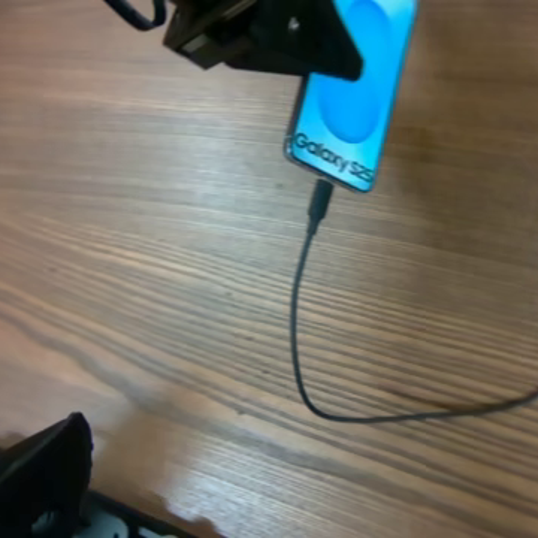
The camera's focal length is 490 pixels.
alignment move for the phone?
0.01 metres right and 0.03 metres up, roughly.
